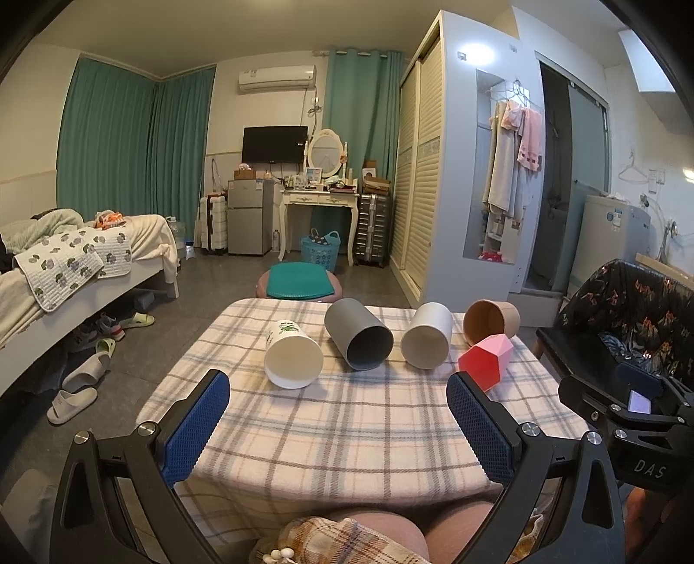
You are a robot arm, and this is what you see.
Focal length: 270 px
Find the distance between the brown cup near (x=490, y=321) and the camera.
458 mm.
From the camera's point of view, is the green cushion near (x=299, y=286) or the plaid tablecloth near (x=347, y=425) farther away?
The green cushion.
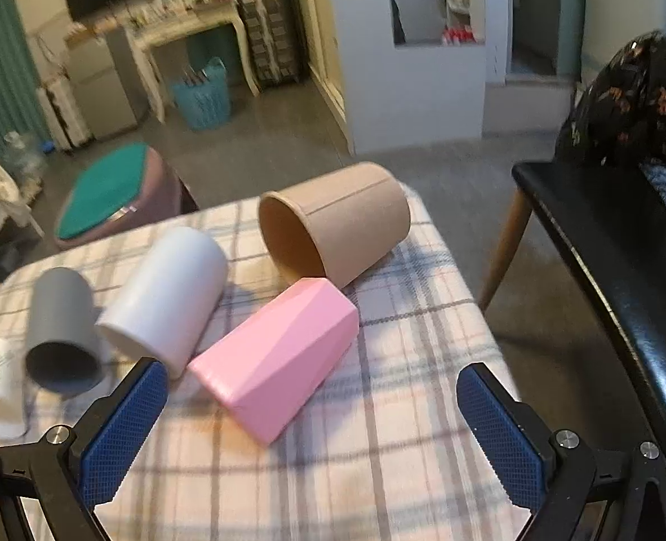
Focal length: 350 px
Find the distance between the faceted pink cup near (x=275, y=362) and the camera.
176 mm.
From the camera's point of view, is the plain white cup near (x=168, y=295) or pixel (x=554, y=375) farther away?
Pixel (x=554, y=375).
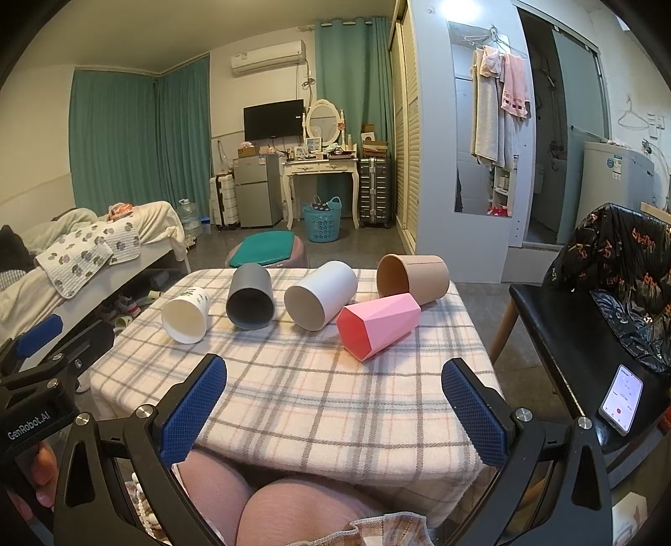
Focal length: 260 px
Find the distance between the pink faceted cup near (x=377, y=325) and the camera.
284 mm.
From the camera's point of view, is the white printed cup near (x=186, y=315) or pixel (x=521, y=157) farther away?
Pixel (x=521, y=157).
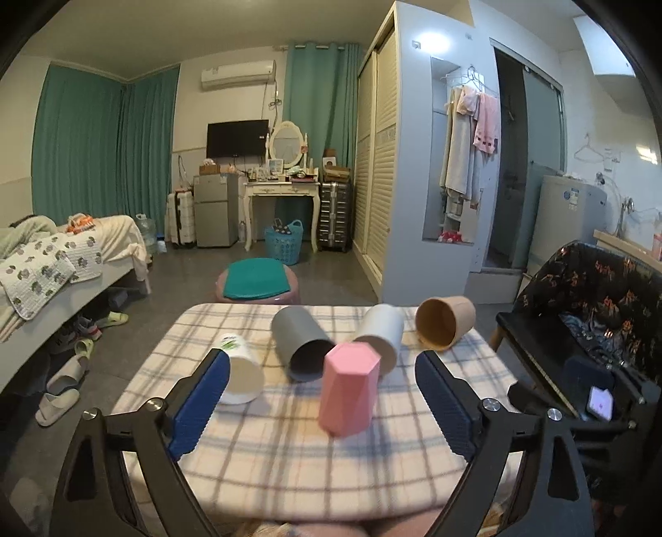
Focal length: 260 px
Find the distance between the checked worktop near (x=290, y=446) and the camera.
232 mm.
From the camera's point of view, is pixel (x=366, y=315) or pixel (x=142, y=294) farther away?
Pixel (x=142, y=294).
